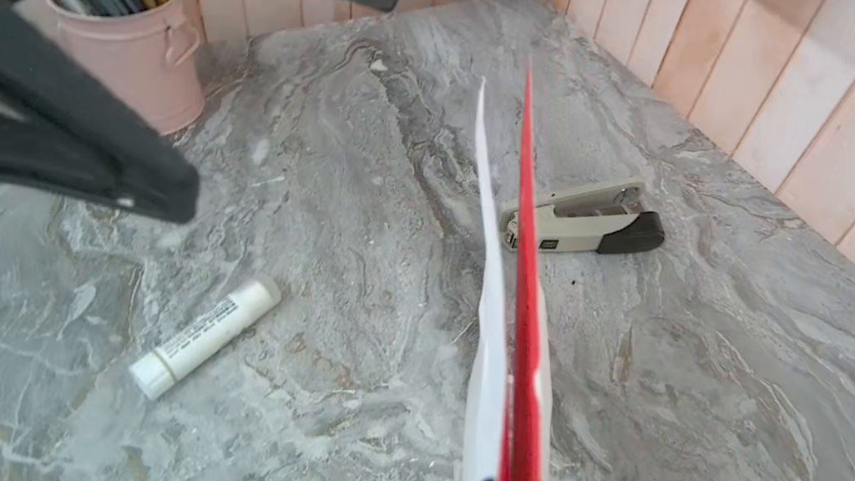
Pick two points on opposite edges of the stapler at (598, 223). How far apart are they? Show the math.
Actual size ≈ 6.0 cm
Edge pixels: (592, 184), (603, 253)
Size in pixels = √((603 − 592)² + (253 − 184)²) = 70 px
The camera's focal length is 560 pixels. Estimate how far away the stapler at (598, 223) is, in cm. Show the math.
Distance from the camera = focal length × actual size ÷ size in pixels = 560 × 6.0 ÷ 70 = 48.0 cm
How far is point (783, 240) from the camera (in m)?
0.563
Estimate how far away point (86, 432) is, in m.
0.340
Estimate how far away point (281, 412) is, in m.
0.367
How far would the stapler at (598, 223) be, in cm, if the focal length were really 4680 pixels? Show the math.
Distance from the camera = focal length × actual size ÷ size in pixels = 4680 × 6.0 ÷ 70 = 401.1 cm
